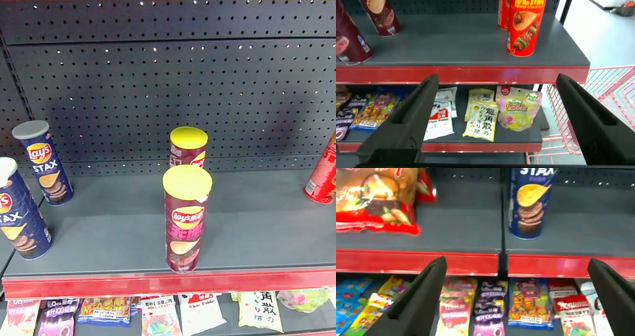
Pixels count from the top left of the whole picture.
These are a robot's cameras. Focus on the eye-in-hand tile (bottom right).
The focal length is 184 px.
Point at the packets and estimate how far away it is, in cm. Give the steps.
Position in the image: (493, 314)
Edges: (473, 310), (506, 312)
Size in pixels = √((506 - 473)² + (312 - 310)²) = 33 px
Actual size ≈ 12.0 cm
Distance from the camera = focal length · actual size / size in pixels = 184 · 12.0 / 33 = 66.9 cm
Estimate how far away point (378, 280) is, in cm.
76.0
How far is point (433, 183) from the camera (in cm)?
44.0
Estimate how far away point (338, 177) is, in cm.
34.4
